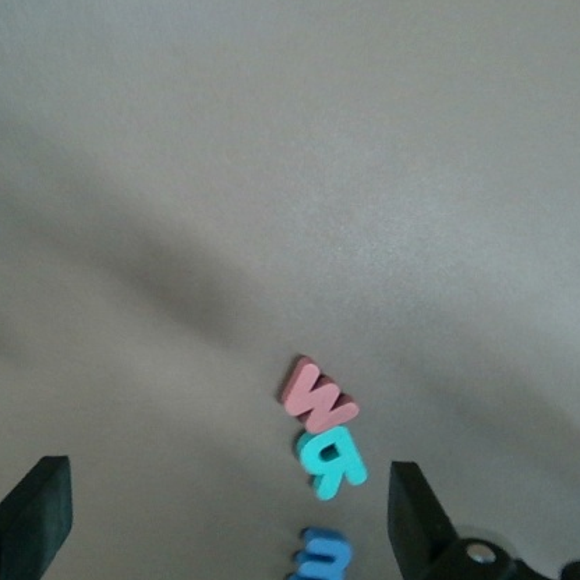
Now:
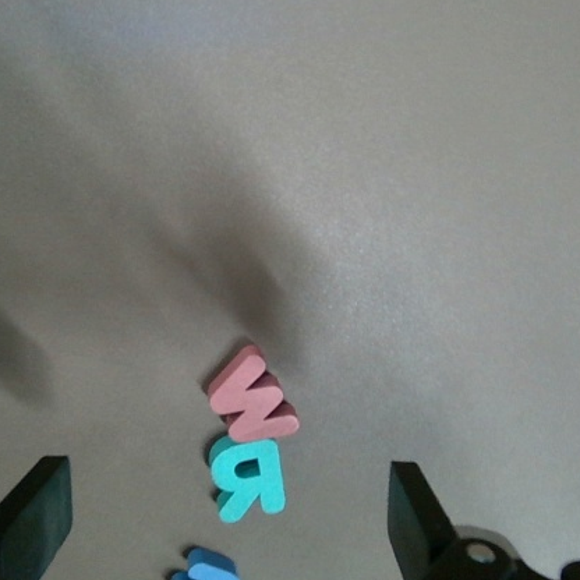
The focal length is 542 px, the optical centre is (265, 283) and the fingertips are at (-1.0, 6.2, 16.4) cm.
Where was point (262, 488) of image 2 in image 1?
[345, 466]
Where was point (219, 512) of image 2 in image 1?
[317, 493]
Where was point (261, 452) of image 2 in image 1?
[335, 437]
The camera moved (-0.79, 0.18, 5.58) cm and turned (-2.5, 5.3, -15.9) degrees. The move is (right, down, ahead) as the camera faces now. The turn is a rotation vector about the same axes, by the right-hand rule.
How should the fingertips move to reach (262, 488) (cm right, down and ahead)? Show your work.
Same point in image 1: (345, 466)
Lens distortion: small
Corrected for the turn = (345, 466) rotated by (2.5, -5.3, 15.9) degrees = (245, 447)
Disparity in y = 447 - 488 = -41 px
Pixels from centre = 447 - 283 = 164 px
Depth = (focal length * move down - pixels from centre * move ahead) / disparity = (542 * 0.18 - 164 * 5.58) / (-41) = (97.56 - 915.12) / (-41) = -817.56 / (-41) = 19.9 cm
Right of the camera = (x - centre x) * depth / focal length = (262 - 265) * 19.9 / 542 = -0.1 cm
Down from the camera = (y - centre y) * depth / focal length = (488 - 283) * 19.9 / 542 = 7.5 cm
Offset = (right, down, depth) - fingertips = (-0.1, 7.5, 19.9) - (-1.0, 6.2, 16.4) = (0.9, 1.3, 3.5) cm
Would closing now pinch that exact spot? no
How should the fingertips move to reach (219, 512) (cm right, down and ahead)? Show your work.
Same point in image 1: (317, 493)
Lens distortion: small
Corrected for the turn = (317, 493) rotated by (2.5, -5.3, 15.9) degrees = (212, 466)
Disparity in y = 466 - 512 = -46 px
Pixels from centre = 466 - 283 = 183 px
Depth = (focal length * move down - pixels from centre * move ahead) / disparity = (542 * 0.18 - 183 * 5.58) / (-46) = (97.56 - 1021.14) / (-46) = -923.58 / (-46) = 20.1 cm
Right of the camera = (x - centre x) * depth / focal length = (219 - 265) * 20.1 / 542 = -1.7 cm
Down from the camera = (y - centre y) * depth / focal length = (512 - 283) * 20.1 / 542 = 8.5 cm
Offset = (right, down, depth) - fingertips = (-1.7, 8.5, 20.1) - (-1.0, 6.2, 16.4) = (-0.7, 2.3, 3.7) cm
Would closing now pinch that exact spot? no
